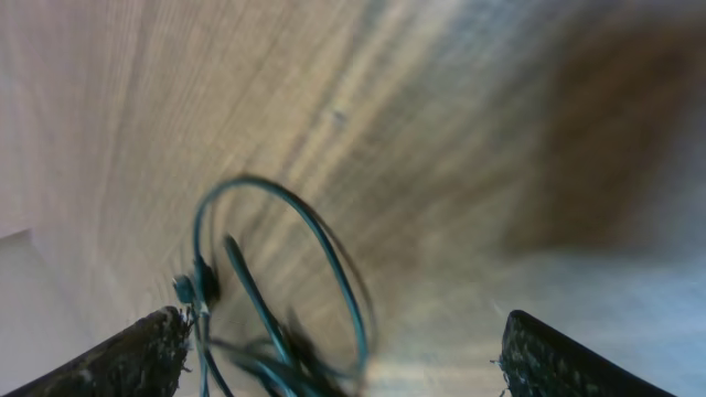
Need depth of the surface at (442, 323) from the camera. 0.142 m
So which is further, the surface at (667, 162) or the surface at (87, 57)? The surface at (87, 57)
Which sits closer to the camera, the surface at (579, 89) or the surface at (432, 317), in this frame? The surface at (579, 89)
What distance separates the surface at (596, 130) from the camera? 0.088 m
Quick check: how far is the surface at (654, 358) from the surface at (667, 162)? 0.058 m
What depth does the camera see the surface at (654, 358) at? 0.100 m
